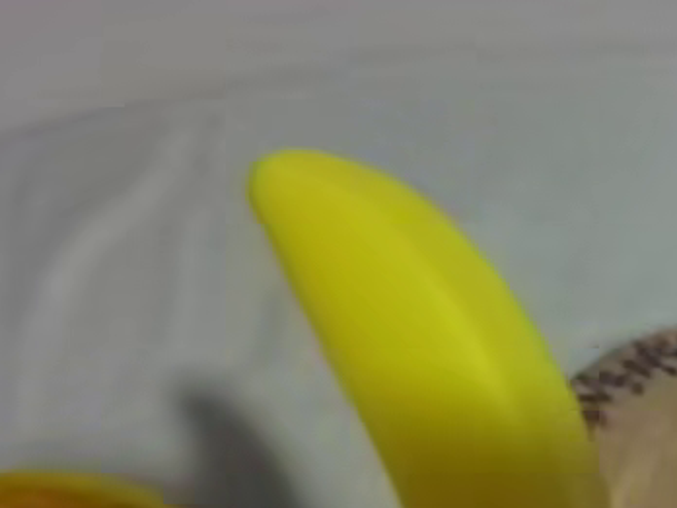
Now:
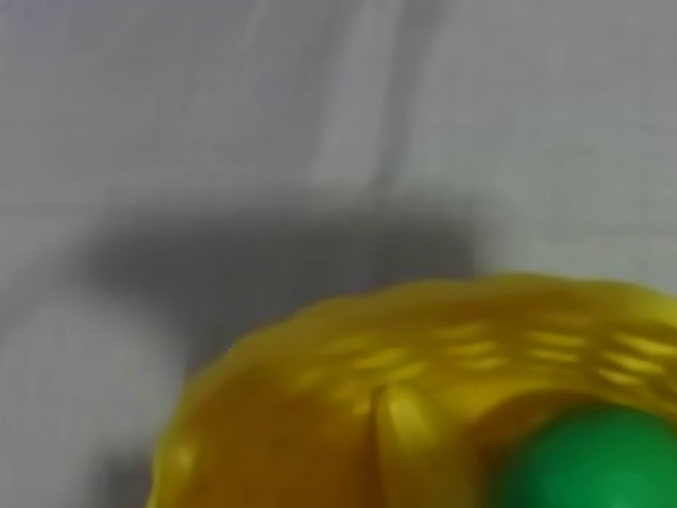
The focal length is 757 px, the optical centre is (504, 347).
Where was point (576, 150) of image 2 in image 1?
[142, 409]
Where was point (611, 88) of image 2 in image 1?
[161, 360]
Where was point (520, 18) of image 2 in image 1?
[105, 321]
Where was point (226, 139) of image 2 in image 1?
out of view
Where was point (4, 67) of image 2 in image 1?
out of view
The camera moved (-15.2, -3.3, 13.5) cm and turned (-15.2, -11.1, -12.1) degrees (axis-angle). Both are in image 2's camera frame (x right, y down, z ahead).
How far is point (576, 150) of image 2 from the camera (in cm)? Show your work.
Match in image 1: (142, 409)
Lens distortion: too large to triangulate
Depth ≈ 29.2 cm
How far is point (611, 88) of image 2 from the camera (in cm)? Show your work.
Match in image 1: (161, 360)
Lens distortion: too large to triangulate
Depth ≈ 29.6 cm
